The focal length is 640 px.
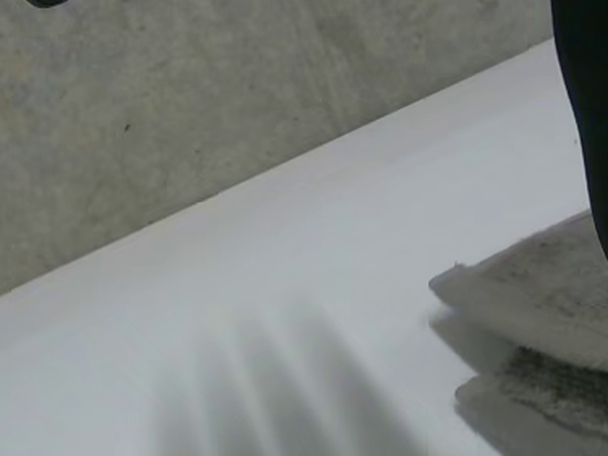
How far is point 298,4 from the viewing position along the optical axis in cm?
64.0

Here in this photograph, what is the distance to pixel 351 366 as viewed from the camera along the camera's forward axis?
300 millimetres

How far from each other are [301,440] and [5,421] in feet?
0.69

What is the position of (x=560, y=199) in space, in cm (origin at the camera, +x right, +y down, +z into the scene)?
(15.0, -1.7, 36.7)

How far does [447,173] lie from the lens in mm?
467

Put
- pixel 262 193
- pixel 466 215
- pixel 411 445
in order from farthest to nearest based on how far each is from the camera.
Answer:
pixel 262 193 → pixel 466 215 → pixel 411 445

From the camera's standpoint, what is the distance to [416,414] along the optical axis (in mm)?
256

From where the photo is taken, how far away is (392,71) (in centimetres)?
68.7

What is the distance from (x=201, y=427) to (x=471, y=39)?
1.833ft

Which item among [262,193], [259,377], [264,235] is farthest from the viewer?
[262,193]

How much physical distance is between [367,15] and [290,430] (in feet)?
1.65

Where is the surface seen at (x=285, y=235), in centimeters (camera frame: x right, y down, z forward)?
(-1.4, 0.5, 48.0)

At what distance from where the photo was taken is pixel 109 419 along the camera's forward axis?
13.35 inches

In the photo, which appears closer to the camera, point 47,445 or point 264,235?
point 47,445

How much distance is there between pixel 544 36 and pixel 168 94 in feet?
1.44

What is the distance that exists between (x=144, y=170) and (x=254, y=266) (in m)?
0.25

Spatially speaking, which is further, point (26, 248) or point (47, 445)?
point (26, 248)

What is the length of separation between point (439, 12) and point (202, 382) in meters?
0.51

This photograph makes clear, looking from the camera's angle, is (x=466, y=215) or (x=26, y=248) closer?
(x=466, y=215)

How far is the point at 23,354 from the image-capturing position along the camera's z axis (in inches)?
18.29

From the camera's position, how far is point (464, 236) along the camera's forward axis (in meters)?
0.37

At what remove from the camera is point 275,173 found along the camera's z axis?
2.131 feet

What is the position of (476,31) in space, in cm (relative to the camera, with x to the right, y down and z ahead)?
(19.6, -22.4, 70.2)
